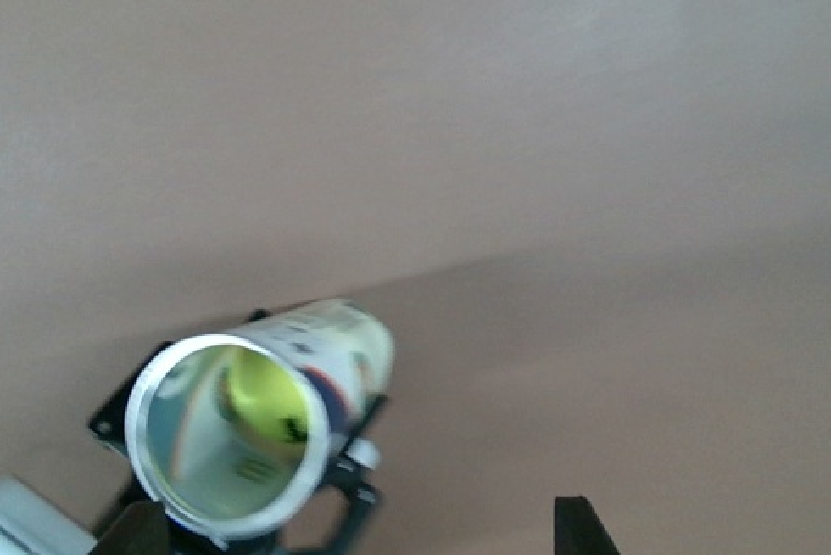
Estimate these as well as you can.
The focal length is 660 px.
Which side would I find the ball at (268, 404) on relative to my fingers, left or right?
Left!
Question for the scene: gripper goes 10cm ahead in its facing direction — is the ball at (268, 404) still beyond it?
Yes
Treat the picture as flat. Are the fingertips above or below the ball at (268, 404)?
Below
